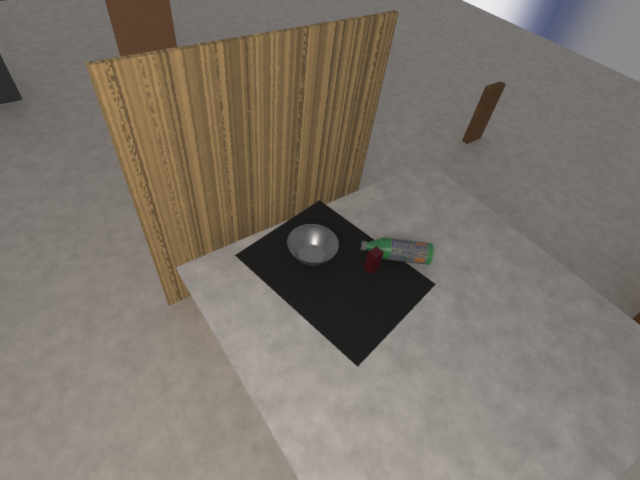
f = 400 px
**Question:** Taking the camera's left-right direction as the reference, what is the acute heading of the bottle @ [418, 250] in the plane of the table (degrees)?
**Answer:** 5 degrees

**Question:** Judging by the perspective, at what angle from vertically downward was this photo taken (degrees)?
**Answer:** 42 degrees

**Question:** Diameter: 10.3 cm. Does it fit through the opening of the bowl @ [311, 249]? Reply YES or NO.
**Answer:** YES

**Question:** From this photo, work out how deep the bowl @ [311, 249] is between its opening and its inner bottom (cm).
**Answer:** 5.6 cm

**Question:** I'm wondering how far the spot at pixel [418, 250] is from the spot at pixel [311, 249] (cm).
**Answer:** 32.2 cm

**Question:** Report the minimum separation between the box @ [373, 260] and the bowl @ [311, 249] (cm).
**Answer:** 8.7 cm

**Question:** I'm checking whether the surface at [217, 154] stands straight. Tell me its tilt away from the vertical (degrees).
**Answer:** 0 degrees

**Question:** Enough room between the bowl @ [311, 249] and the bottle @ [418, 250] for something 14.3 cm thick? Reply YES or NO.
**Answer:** NO

